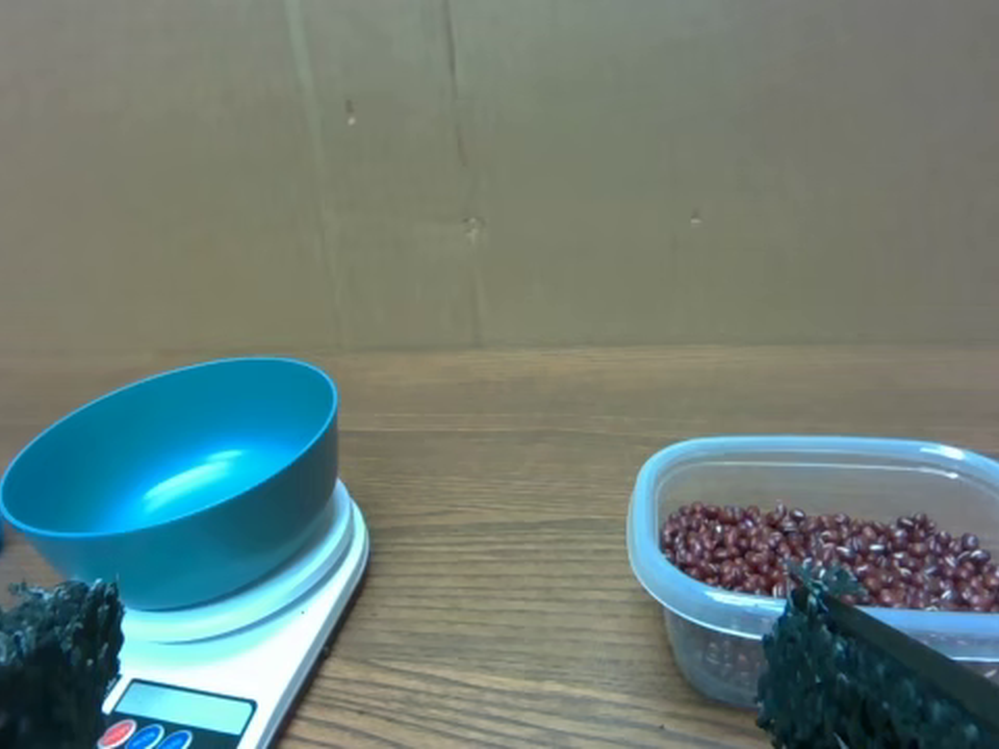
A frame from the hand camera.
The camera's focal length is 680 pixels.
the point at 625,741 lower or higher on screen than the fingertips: lower
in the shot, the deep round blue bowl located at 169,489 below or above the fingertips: above
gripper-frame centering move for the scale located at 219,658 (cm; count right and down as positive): -10.8, 17.7
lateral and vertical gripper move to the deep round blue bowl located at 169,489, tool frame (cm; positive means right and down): -17.2, 16.1
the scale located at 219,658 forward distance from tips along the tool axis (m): 0.153
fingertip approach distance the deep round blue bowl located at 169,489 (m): 0.265
